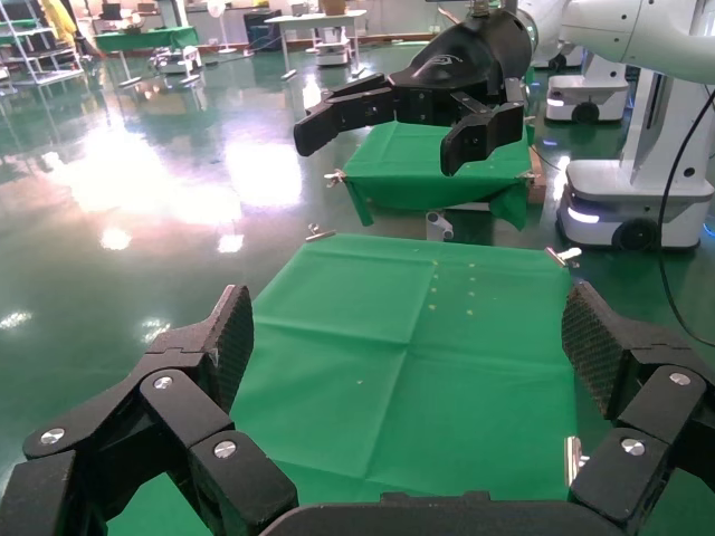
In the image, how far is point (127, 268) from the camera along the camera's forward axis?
7.659 feet

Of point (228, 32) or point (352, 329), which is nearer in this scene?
point (352, 329)

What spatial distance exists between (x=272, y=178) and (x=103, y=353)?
1676 millimetres

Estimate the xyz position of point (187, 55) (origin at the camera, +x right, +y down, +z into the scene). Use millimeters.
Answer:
(-2083, -2611, 6039)

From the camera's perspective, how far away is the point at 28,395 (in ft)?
5.489

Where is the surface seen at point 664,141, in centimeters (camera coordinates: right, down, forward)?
(124.7, -51.7, 192.3)

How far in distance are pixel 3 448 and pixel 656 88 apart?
2609 millimetres

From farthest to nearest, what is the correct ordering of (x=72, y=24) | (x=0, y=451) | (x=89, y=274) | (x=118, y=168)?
(x=72, y=24), (x=118, y=168), (x=89, y=274), (x=0, y=451)

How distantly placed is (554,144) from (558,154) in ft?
0.723

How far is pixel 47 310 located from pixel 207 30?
5.843 metres

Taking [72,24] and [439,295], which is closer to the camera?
[439,295]

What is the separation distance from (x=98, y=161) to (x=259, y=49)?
159.66 inches

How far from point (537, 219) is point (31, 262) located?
8.320 feet

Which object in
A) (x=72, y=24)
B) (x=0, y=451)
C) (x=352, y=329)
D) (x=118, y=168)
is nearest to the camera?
(x=352, y=329)

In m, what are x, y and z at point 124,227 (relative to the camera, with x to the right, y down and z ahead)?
(-1.261, -0.221, 2.677)

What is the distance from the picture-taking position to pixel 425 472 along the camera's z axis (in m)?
0.628

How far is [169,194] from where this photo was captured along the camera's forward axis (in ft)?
9.888

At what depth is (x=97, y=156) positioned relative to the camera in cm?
360.5

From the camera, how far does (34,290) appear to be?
2.189 m

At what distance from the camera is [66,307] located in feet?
6.858

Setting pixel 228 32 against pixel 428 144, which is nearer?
pixel 428 144

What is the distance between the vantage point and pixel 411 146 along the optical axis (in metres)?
1.709

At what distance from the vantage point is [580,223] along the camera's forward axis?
87.10 inches
